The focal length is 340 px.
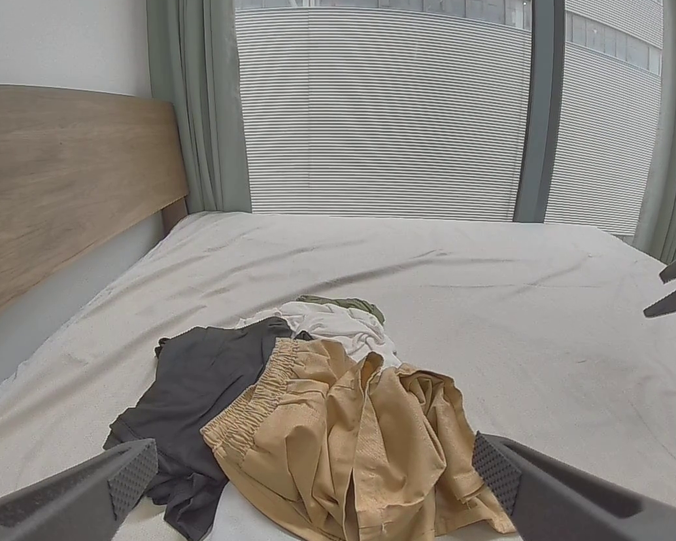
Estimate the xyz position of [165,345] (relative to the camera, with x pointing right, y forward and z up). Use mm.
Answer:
(-276, 494, -121)

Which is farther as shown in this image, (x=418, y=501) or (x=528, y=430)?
(x=528, y=430)

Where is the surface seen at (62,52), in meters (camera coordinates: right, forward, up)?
(-0.688, 0.601, 0.565)

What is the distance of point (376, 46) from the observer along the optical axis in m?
1.299

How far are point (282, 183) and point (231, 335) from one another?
3.515 ft

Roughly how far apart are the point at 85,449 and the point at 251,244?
0.754 metres

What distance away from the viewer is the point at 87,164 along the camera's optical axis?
0.677m

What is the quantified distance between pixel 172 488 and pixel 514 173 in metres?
1.792

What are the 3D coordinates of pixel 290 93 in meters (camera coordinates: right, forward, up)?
(-0.194, 1.346, 0.760)

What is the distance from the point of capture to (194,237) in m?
1.050

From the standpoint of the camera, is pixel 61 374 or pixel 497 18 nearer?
pixel 61 374

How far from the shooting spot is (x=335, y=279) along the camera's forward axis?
0.816m

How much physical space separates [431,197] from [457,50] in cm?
68.5

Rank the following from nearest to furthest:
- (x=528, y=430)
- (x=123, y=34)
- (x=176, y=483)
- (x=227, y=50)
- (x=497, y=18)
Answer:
(x=176, y=483), (x=528, y=430), (x=123, y=34), (x=227, y=50), (x=497, y=18)

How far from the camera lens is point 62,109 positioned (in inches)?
22.44

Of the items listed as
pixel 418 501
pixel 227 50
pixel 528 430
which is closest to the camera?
pixel 418 501

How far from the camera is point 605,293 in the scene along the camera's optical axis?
80.3cm

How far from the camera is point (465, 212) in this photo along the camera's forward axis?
1596mm

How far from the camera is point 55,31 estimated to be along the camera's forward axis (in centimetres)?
55.7

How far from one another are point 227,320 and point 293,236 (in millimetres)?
532

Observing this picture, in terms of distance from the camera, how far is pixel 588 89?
1307 millimetres

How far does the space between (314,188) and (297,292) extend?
86.1 cm

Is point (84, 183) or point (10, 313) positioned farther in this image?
point (84, 183)
